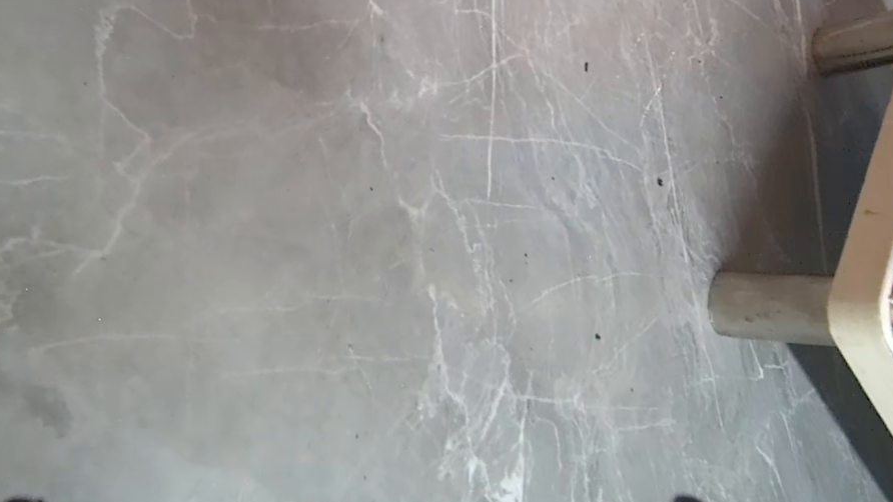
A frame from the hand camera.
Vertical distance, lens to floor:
169 mm
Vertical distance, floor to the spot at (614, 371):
0 mm
